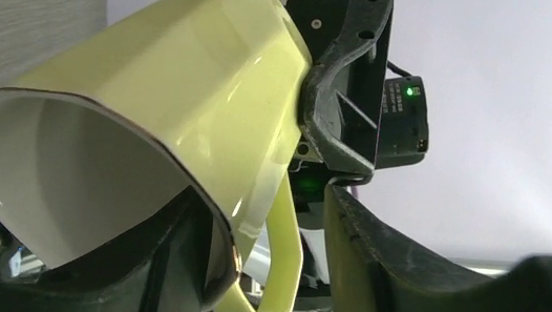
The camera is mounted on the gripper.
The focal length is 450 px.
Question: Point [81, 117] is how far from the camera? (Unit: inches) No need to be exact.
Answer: roughly 6 inches

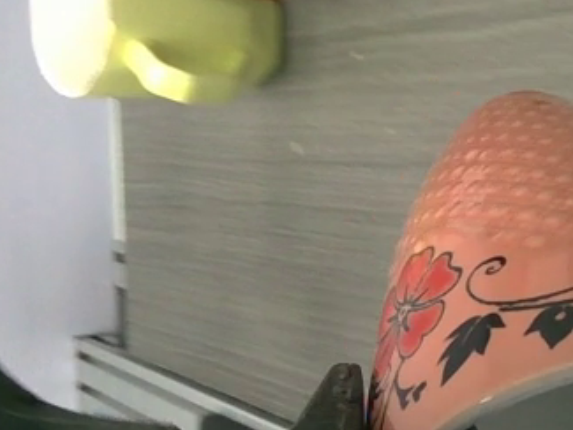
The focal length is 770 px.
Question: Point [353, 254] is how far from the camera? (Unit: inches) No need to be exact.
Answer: roughly 17 inches

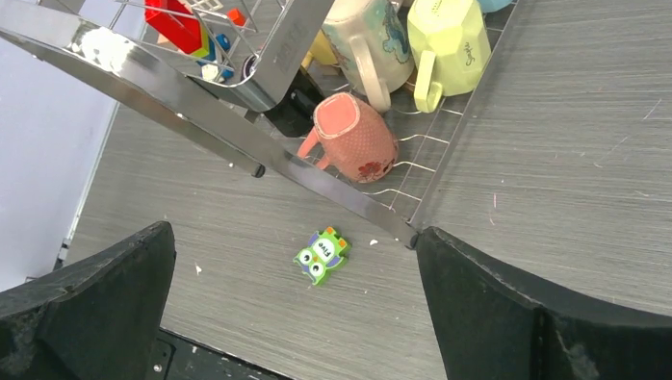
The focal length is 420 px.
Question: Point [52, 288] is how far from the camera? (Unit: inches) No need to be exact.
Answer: roughly 3 inches

